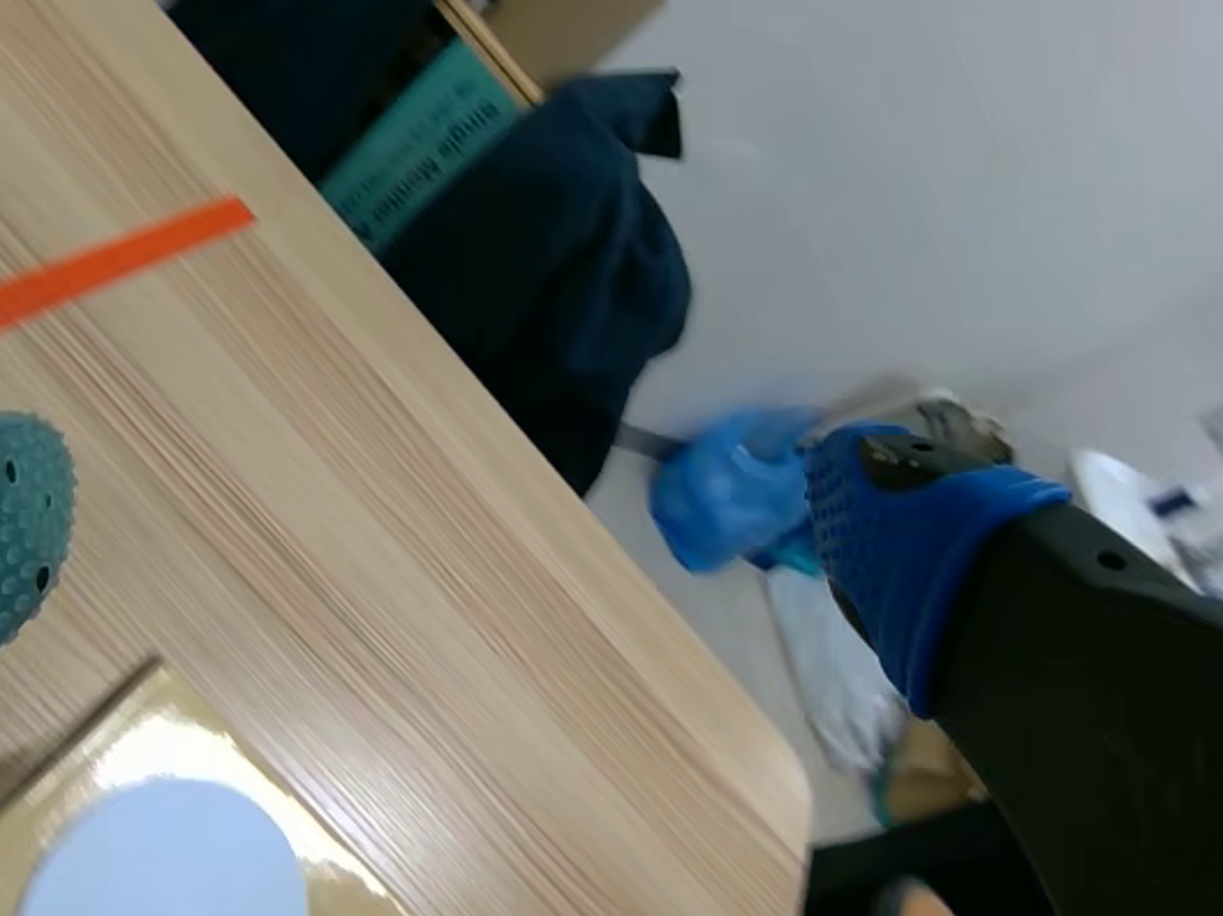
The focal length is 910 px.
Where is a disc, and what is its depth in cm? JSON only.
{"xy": [160, 898], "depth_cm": 22.2}
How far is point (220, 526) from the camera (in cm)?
40.5
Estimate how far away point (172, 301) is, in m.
0.447
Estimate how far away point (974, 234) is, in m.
1.603
